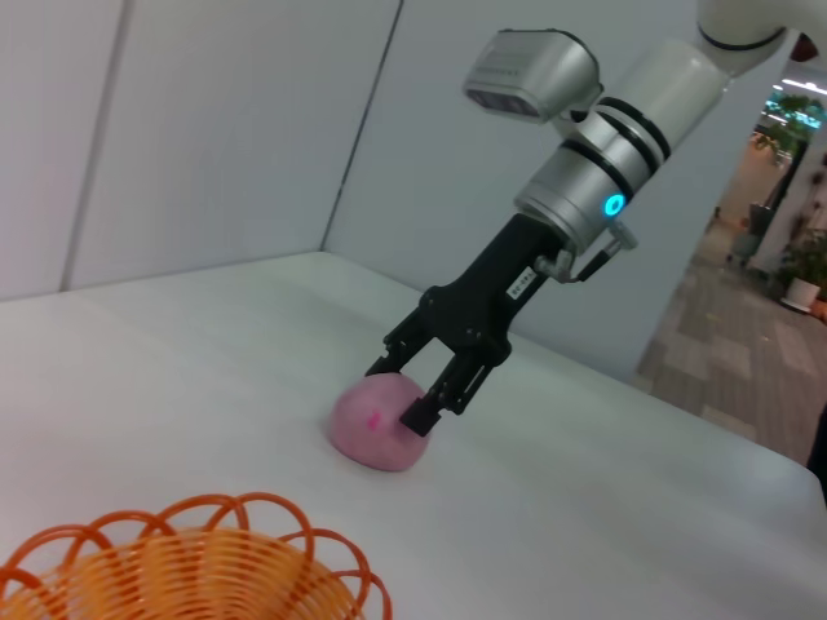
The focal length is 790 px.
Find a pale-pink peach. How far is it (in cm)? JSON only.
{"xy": [367, 434], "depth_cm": 47.3}
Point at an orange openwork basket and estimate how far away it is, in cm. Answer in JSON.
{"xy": [181, 568], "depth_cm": 31.3}
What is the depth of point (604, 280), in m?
0.83
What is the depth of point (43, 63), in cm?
47.8
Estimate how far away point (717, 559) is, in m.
0.53
